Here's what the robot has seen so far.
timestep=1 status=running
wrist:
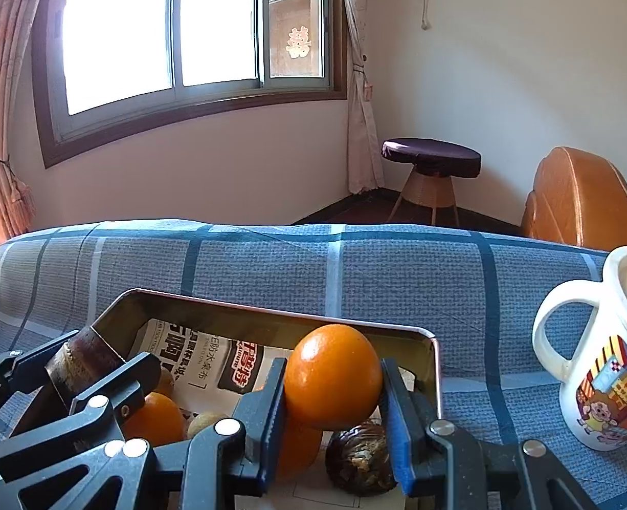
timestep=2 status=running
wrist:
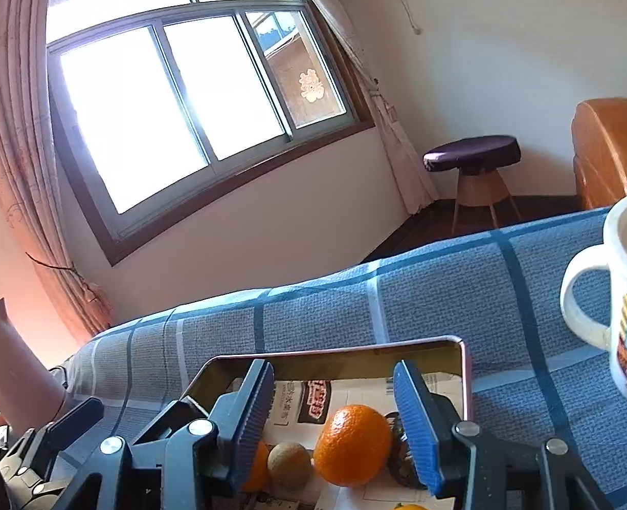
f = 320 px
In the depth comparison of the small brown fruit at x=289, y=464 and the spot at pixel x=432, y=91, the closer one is the small brown fruit at x=289, y=464.
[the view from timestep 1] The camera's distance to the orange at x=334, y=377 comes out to 9.0 cm.
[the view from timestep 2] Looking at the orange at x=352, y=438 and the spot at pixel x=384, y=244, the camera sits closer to the orange at x=352, y=438.
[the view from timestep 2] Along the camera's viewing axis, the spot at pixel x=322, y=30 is 178.3 cm out.
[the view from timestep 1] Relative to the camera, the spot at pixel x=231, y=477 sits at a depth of 5.8 cm.
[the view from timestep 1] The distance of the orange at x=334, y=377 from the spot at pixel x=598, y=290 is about 14.1 cm.
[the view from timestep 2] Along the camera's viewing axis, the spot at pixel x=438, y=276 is 20.9 cm out.
